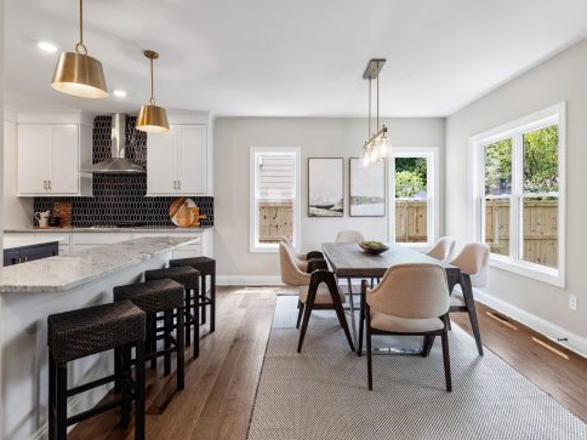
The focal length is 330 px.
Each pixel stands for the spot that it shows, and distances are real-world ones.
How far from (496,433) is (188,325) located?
230 cm

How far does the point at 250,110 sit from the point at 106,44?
214cm

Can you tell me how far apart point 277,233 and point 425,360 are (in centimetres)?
309

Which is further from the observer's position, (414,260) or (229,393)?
(414,260)

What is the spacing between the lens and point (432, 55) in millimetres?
2969

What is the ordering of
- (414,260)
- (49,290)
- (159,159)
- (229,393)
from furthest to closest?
1. (159,159)
2. (414,260)
3. (229,393)
4. (49,290)

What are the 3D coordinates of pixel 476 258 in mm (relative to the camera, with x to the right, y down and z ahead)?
(1706, 360, 3040)

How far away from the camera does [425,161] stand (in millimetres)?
5214

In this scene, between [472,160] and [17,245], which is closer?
[17,245]

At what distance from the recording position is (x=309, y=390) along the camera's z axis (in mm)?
2188

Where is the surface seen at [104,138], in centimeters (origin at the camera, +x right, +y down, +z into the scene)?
(-288, -125, 509)

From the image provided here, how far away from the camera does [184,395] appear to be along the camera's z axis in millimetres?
2194

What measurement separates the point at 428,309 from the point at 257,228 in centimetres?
347

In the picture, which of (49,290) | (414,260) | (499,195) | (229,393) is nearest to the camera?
(49,290)

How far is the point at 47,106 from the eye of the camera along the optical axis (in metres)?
4.53

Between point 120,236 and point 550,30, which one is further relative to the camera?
point 120,236

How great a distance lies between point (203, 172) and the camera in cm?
478

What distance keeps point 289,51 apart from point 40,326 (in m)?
2.67

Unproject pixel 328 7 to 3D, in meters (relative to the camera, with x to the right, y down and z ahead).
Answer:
(0.24, -1.48, 2.27)

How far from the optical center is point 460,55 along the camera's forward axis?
2.96m

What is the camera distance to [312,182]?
5.09 meters

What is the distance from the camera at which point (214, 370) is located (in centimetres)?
253

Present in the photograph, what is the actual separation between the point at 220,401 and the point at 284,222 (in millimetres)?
3314
